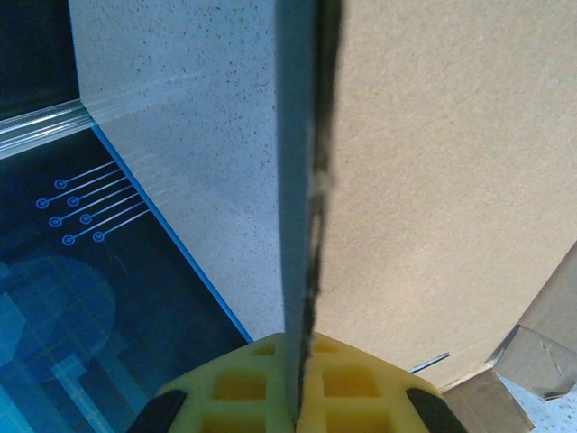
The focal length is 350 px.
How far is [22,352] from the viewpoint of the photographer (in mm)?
494

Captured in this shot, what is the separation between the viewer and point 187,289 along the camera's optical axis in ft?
2.036

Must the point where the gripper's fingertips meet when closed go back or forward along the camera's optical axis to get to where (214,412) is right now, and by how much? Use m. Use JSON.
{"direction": "back", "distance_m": 0.035}

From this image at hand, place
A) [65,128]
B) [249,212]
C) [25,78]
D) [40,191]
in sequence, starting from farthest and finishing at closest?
[65,128], [40,191], [25,78], [249,212]

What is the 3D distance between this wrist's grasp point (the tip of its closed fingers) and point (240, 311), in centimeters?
46.9

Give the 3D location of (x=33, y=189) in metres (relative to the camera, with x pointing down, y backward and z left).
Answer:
(-0.049, -0.569, 0.417)

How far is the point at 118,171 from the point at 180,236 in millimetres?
194

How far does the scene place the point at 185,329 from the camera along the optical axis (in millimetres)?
596

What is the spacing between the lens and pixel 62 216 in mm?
574

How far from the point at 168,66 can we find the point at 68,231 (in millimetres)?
378

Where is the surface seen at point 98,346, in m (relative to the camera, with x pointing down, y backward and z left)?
(0.194, -0.534, 0.292)

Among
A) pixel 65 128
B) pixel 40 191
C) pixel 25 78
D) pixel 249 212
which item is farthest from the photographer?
pixel 65 128

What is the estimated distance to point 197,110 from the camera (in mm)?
337

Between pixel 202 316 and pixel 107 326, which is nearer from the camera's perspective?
pixel 107 326

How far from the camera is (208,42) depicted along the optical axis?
0.904 feet

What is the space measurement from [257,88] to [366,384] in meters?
0.237

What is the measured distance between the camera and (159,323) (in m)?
0.582

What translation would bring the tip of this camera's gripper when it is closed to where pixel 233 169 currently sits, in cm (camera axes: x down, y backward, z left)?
(-8.4, -25.1, 5.6)

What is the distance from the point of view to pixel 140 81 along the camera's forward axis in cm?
39.3

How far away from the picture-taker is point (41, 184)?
1.893ft

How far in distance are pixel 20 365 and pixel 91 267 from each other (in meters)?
0.159

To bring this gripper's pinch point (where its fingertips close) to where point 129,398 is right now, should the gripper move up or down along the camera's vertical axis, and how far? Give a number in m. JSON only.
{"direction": "down", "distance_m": 0.235}

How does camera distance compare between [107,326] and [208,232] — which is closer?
[208,232]

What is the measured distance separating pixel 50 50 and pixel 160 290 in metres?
0.397

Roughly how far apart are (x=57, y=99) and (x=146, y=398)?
1.674ft

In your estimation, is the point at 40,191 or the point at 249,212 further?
the point at 40,191

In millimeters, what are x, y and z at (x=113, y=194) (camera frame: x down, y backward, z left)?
(-46, -621, 312)
